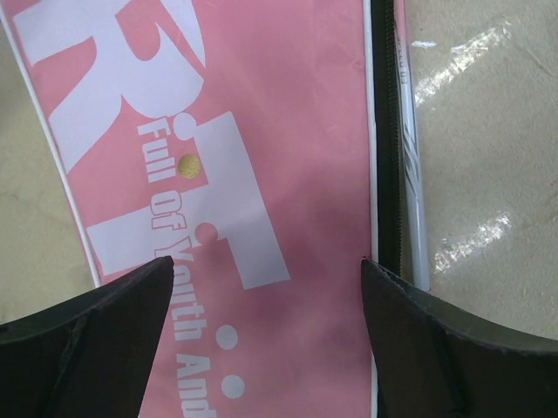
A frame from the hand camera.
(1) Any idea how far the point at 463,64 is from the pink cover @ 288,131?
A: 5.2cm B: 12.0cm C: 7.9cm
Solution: C: 7.9cm
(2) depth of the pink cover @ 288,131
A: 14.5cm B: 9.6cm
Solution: A: 14.5cm
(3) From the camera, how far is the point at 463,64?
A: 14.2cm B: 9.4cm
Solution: A: 14.2cm
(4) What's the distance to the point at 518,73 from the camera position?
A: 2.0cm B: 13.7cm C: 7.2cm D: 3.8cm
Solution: B: 13.7cm
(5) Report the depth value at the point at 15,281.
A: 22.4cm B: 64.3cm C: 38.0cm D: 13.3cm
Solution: A: 22.4cm
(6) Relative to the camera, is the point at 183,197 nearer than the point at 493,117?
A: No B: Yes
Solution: A: No
